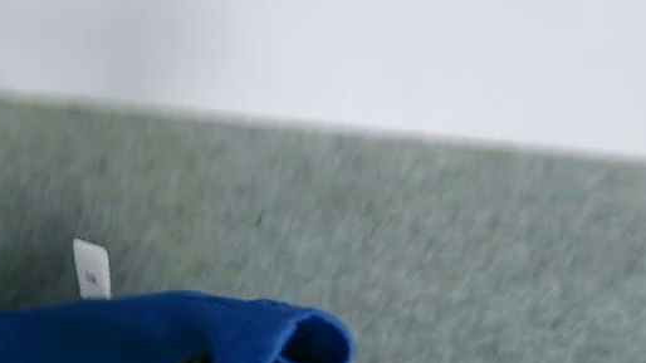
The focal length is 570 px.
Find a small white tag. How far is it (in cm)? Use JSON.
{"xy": [91, 270], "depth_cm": 39.1}
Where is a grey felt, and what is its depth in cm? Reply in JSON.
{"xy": [481, 295], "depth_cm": 37.0}
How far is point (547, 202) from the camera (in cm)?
39.8
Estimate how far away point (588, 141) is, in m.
0.415
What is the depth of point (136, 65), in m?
0.440
